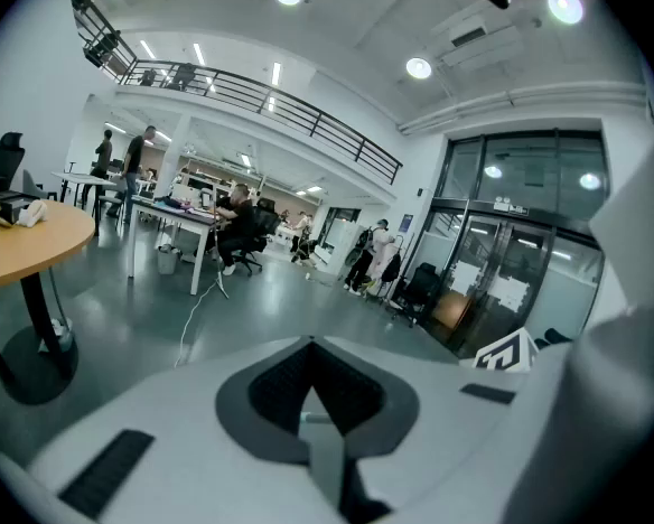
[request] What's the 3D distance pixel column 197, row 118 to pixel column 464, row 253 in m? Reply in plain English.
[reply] The distance is about 5.70 metres.
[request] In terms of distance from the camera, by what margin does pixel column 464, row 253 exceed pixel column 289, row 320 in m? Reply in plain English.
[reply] Around 1.11 metres, I think.
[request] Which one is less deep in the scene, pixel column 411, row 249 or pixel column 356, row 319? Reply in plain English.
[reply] Pixel column 356, row 319.
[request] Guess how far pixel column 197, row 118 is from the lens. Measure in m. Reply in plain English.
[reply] The depth is 1.97 metres.
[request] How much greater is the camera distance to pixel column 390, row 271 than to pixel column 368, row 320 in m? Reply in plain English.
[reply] It's 0.82 metres deeper.
